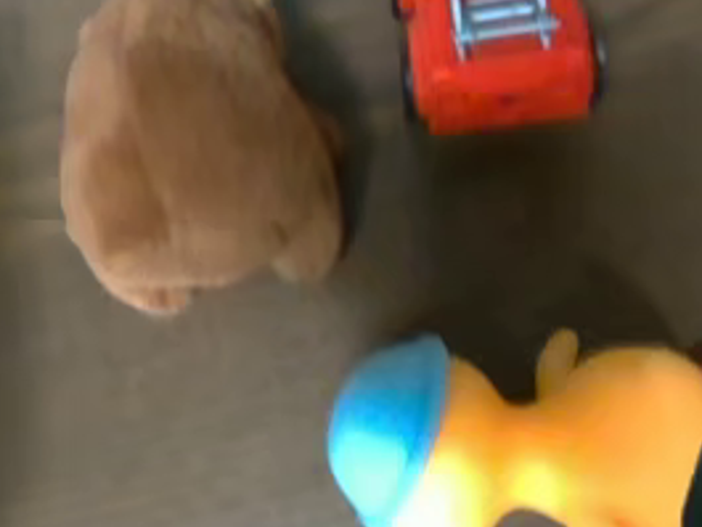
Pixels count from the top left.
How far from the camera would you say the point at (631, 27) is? 30.4 centimeters.
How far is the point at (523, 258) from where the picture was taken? 28.6 centimeters.
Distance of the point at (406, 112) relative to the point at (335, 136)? 2.7 centimeters.
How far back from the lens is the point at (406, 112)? 30.7 centimeters.
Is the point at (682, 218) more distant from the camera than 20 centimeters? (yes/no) Yes.
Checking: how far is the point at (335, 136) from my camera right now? 30.2 centimeters.
